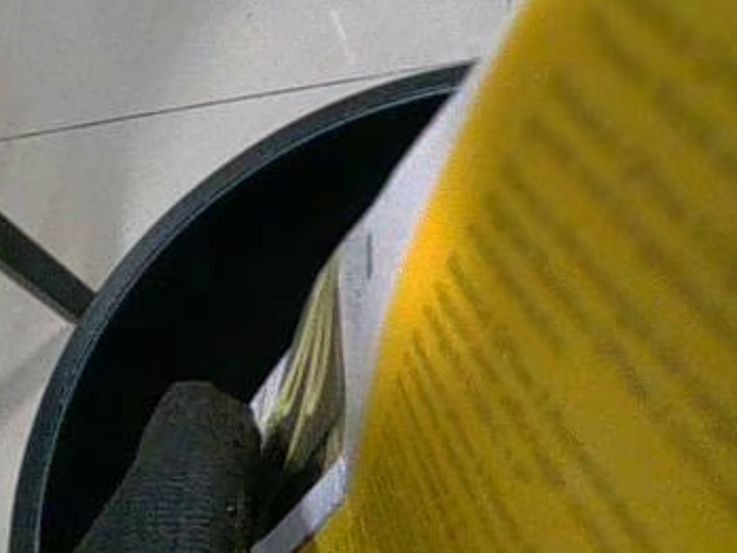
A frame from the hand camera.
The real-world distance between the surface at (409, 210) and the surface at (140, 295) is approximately 0.184 m.
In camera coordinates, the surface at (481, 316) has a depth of 0.068 m.
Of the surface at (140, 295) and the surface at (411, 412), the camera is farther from the surface at (140, 295).
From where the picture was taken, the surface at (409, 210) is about 0.074 m away.
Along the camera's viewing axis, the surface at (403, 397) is 0.072 m out.
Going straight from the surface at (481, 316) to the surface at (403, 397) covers 0.010 m.
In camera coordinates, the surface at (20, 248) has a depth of 0.525 m.
